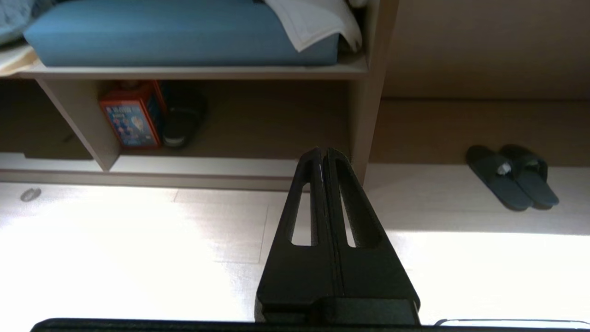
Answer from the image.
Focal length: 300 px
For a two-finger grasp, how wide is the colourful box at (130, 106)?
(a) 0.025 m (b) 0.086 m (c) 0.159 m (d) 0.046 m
c
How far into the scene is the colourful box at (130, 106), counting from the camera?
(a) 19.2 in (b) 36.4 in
b
